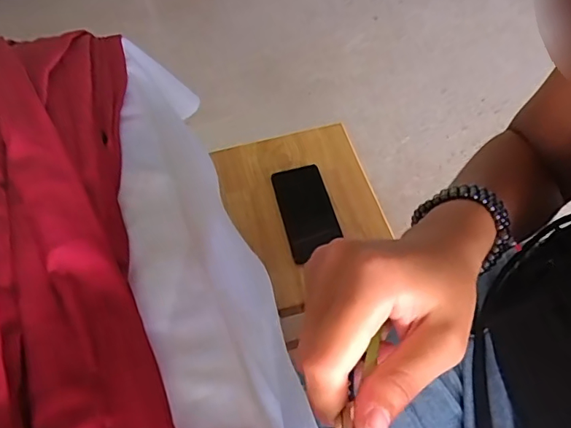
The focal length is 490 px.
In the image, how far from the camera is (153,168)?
0.37 meters

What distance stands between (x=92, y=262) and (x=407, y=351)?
181 mm

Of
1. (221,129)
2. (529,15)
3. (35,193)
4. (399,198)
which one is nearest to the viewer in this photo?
(35,193)

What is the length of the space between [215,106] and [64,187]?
46.73 inches

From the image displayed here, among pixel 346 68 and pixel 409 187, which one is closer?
pixel 409 187

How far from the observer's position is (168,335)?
0.29 m

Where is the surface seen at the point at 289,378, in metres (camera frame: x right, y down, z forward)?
(0.003, 0.128, 0.382)

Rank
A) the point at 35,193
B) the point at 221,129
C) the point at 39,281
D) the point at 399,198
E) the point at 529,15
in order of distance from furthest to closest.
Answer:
the point at 529,15, the point at 221,129, the point at 399,198, the point at 35,193, the point at 39,281

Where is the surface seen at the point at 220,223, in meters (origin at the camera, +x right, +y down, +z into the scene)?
(-0.051, 0.008, 0.392)

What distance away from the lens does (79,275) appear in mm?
276

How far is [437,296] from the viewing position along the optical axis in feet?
0.70

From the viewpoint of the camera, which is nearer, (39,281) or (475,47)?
(39,281)

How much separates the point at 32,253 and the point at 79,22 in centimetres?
213.8

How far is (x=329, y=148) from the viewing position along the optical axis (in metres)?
0.80

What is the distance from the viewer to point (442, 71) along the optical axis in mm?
1522

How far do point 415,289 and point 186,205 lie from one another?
208 mm

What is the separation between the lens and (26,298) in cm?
26.5

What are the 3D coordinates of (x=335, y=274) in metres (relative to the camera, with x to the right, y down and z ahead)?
(0.023, 0.027, 0.218)

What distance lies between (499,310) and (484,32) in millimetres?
1559

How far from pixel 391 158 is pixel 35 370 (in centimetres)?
117.7

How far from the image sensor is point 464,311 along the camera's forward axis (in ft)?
0.71

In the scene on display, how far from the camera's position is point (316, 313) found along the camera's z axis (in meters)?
0.21
